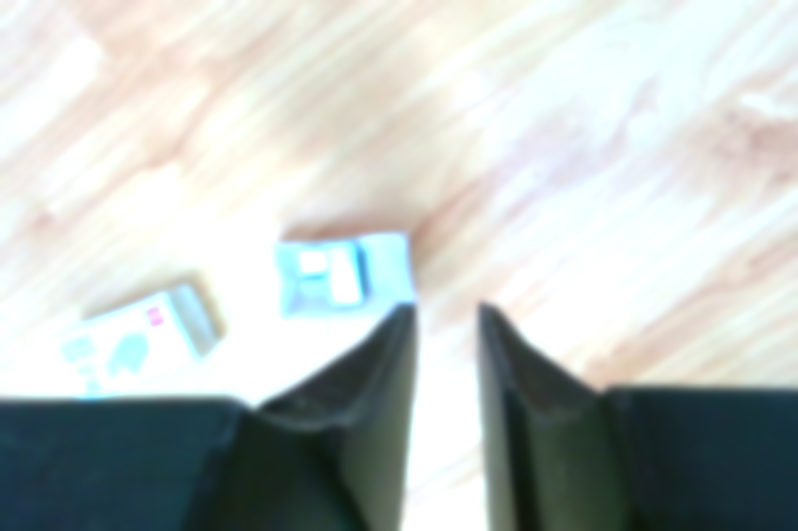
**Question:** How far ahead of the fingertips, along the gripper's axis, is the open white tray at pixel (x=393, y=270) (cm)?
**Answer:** 3.6 centimetres

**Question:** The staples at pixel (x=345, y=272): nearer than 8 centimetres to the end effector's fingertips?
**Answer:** yes

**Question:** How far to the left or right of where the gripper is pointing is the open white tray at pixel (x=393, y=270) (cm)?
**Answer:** 1.5 centimetres to the left

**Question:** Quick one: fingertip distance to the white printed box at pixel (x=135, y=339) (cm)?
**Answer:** 12.2 centimetres

